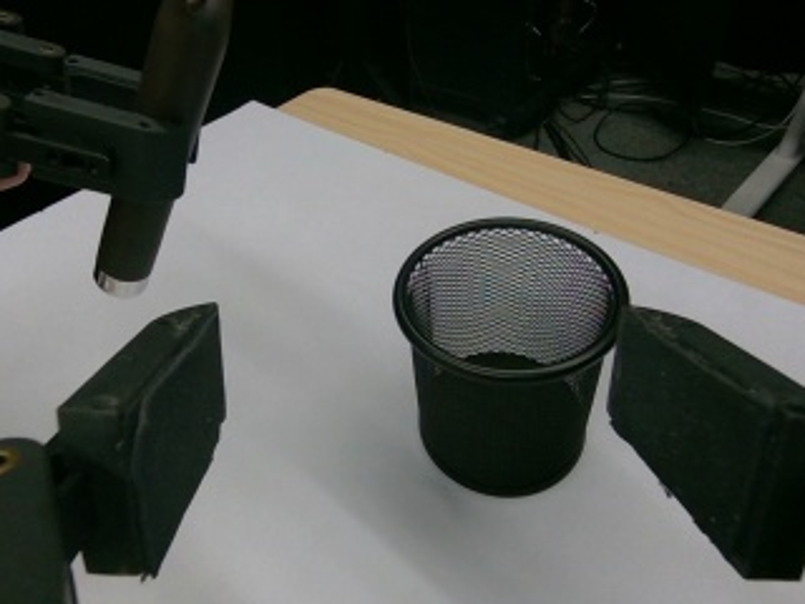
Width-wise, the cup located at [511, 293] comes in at 7.9 cm.
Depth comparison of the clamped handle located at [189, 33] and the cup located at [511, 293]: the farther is the cup.
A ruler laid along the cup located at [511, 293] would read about 12.4 cm.
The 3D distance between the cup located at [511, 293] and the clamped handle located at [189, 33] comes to 18.1 cm.
